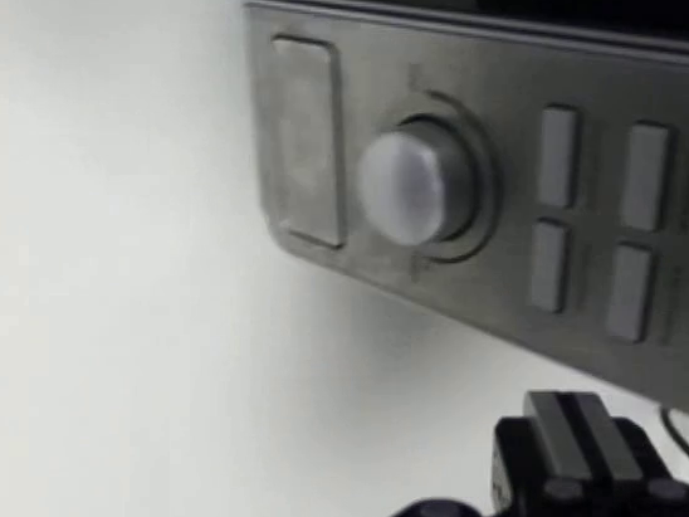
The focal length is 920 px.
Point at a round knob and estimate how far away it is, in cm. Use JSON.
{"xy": [414, 174], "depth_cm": 22.0}
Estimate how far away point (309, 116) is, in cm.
25.7
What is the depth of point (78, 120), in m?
0.24
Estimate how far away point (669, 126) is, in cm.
17.9
